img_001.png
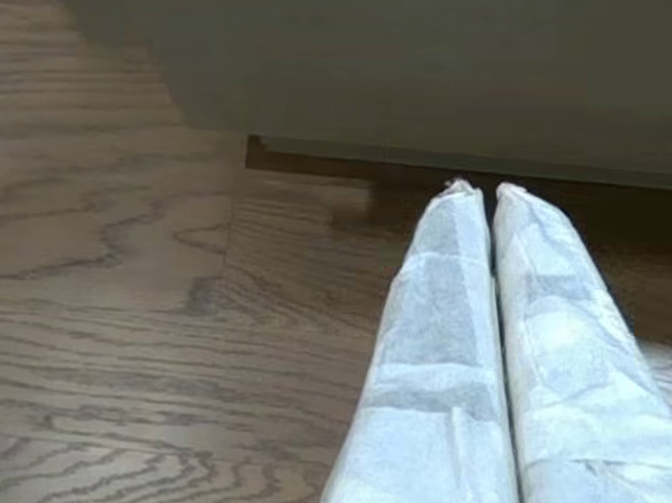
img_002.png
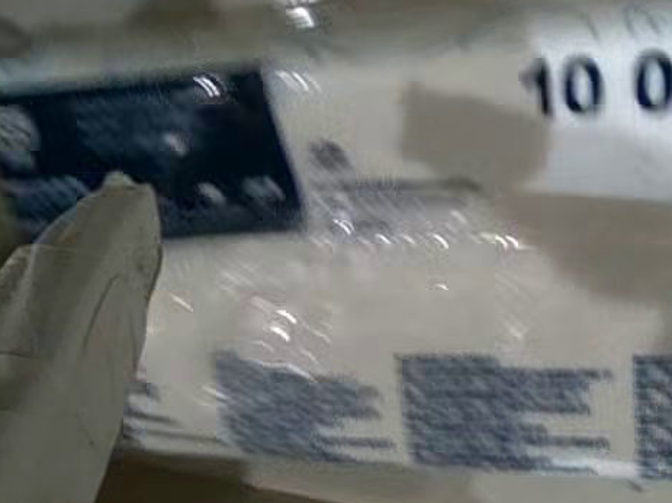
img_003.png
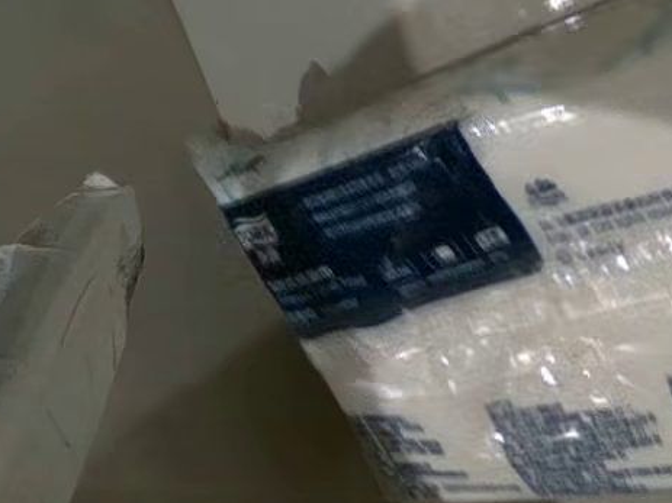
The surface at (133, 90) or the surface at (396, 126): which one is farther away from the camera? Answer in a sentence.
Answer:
It's the surface at (133, 90).
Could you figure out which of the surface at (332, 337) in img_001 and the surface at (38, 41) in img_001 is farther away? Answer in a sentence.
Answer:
The surface at (38, 41) in img_001 is deeper.
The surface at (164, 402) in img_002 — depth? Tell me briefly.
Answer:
Maybe 0.223 metres.
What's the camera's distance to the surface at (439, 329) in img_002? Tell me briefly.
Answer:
Roughly 0.194 metres.
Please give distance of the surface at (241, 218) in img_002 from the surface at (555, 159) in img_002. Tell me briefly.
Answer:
~0.067 metres
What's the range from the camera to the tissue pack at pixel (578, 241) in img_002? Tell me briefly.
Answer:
0.179 metres from the camera.
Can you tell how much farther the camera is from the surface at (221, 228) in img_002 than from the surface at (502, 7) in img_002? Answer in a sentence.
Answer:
The surface at (221, 228) in img_002 is 0.027 metres farther back.
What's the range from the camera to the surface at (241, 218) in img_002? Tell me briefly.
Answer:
About 0.200 metres.
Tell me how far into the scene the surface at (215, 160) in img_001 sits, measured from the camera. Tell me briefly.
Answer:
Depth: 0.970 metres.
